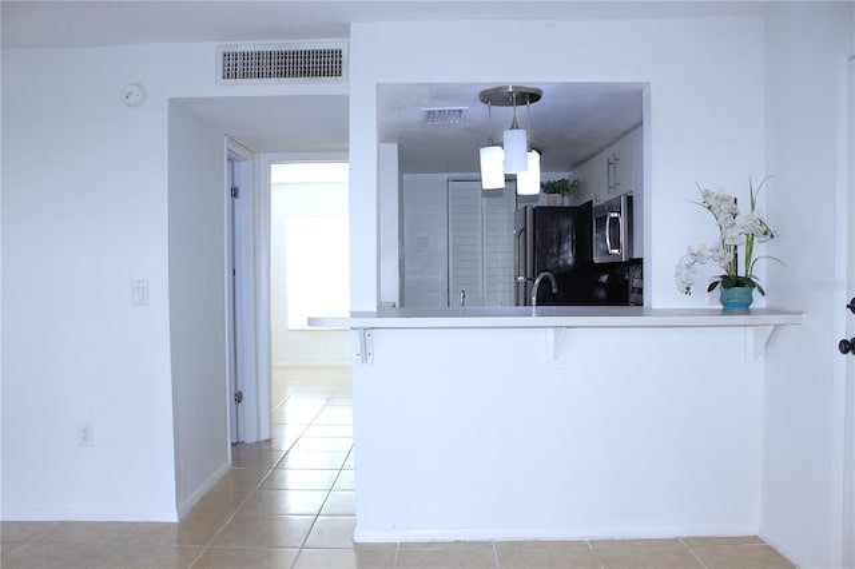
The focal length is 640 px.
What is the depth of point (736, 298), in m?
2.471
